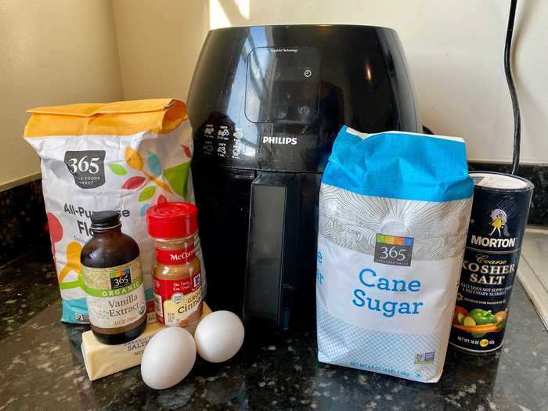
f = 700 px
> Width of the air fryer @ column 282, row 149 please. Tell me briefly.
Close to 10.9 inches.
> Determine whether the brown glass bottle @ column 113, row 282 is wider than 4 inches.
no
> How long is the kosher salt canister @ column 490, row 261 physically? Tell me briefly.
Looks like 6.2 inches.
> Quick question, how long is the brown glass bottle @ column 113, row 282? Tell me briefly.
It comes to about 4.4 inches.
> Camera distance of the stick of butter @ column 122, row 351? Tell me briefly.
Roughly 23.8 inches from the viewpoint.
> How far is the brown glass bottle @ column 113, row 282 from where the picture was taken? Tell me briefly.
About 23.2 inches from the camera.
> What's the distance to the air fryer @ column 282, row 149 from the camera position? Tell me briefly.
It's 25.0 inches away.
